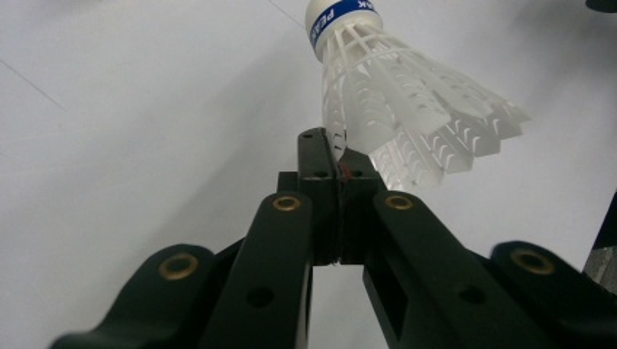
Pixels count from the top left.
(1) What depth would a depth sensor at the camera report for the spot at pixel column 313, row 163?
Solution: 97 mm
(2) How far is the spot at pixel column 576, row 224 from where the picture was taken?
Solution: 193 mm
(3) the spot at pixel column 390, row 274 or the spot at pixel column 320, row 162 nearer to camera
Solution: the spot at pixel column 390, row 274
